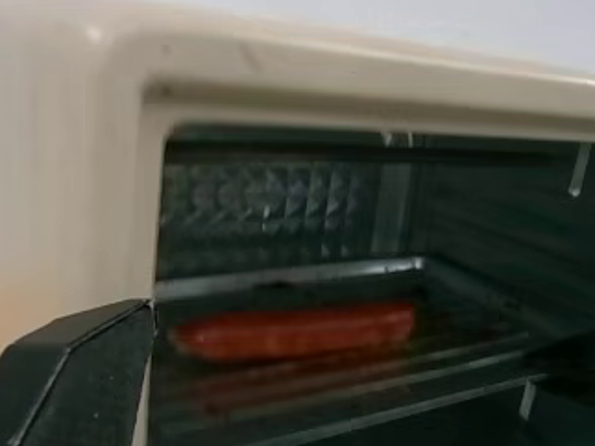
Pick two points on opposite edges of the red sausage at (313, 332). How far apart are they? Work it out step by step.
True size ≈ 12.6 cm
Edge pixels: (172, 342), (414, 325)
Size in the image = √((414 - 172)² + (342 - 325)²) = 243 px
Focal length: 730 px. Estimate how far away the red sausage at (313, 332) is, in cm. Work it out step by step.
Distance = focal length × true size / size in the image = 730 × 12.6 / 243 = 37.9 cm
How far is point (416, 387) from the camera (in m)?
0.306
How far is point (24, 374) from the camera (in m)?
0.071
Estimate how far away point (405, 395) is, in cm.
30.0
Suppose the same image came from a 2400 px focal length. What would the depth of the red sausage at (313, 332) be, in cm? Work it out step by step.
Distance = focal length × true size / size in the image = 2400 × 12.6 / 243 = 124.4 cm
